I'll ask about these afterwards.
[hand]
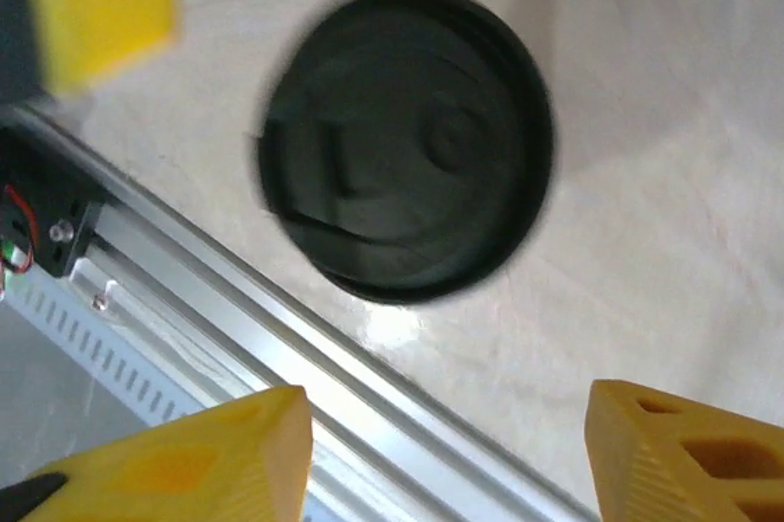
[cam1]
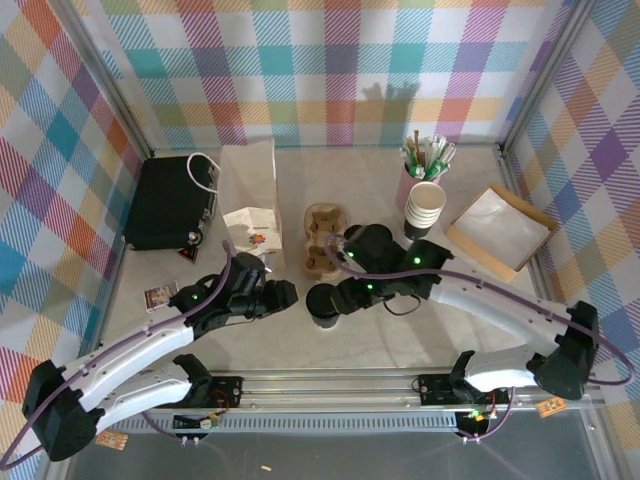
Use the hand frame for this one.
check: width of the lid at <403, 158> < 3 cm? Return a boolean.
false

